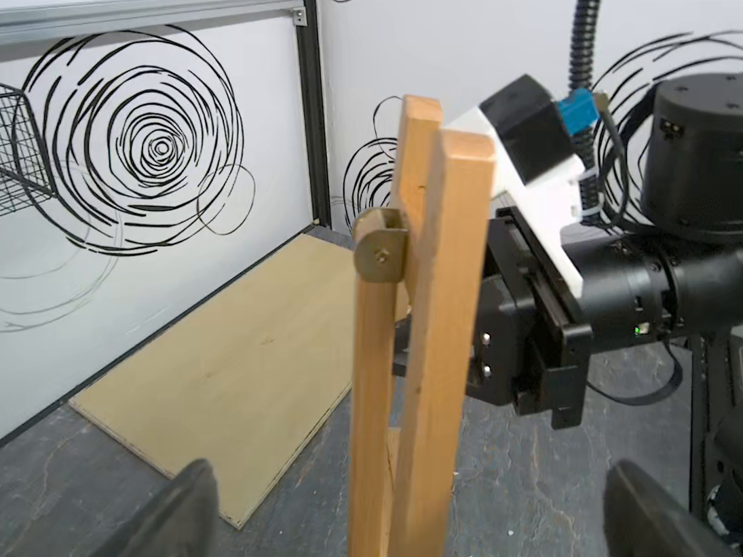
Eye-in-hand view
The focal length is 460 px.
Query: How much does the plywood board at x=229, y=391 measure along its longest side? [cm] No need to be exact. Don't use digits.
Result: Forty-four centimetres
